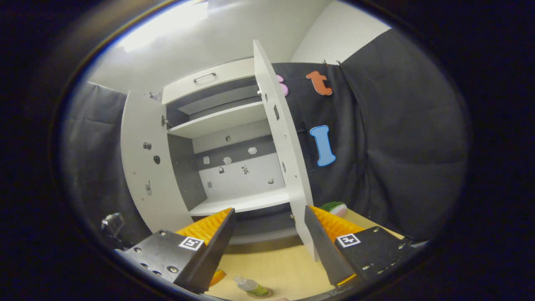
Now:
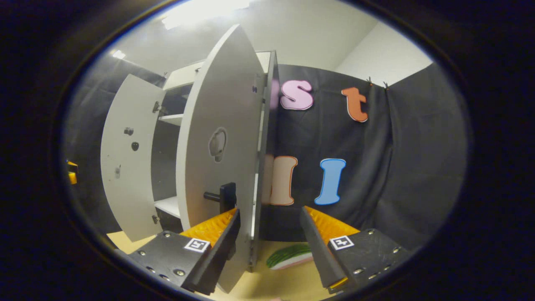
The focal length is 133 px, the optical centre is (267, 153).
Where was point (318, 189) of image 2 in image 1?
[316, 153]
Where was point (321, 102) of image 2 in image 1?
[294, 88]
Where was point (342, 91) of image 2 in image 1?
[306, 76]
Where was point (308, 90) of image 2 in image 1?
[281, 81]
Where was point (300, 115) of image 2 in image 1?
hidden
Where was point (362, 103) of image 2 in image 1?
[324, 81]
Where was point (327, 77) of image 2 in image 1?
[292, 68]
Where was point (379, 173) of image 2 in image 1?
[358, 129]
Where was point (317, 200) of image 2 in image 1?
[319, 163]
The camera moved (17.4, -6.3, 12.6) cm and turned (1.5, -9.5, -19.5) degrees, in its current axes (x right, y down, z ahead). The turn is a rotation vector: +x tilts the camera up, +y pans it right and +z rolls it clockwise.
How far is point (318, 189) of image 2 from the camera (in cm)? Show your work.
In image 1: (316, 153)
Lens distortion: too large to triangulate
Estimated depth ≈ 68.5 cm
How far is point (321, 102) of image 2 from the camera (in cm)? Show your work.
In image 1: (294, 88)
Lens distortion: too large to triangulate
Estimated depth ≈ 68.0 cm
